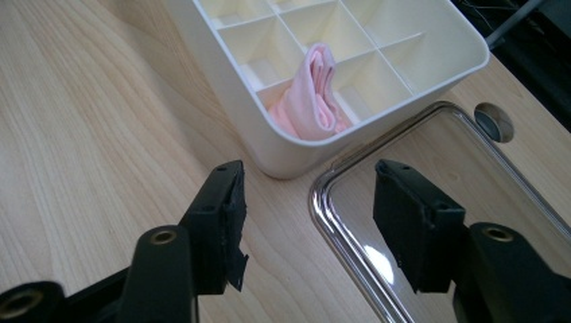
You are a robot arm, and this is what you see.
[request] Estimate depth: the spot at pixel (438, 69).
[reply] Maybe 25.9cm.
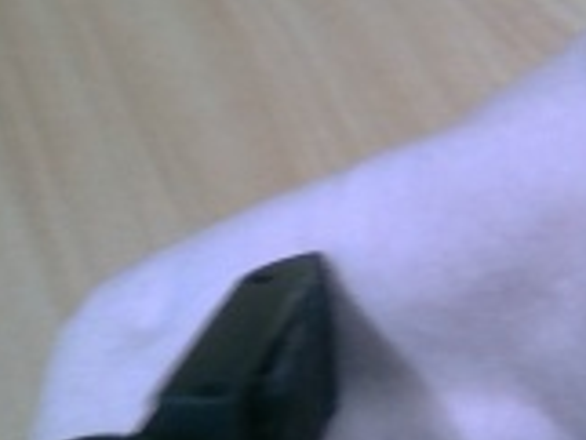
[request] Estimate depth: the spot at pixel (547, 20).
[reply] Maybe 14.0cm.
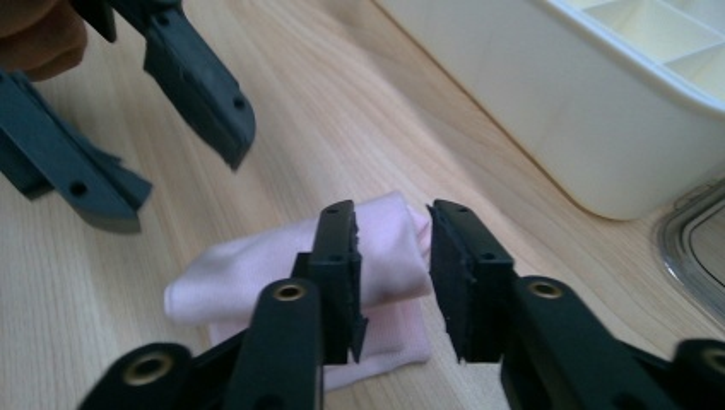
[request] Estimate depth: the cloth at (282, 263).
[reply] Maybe 11.1cm.
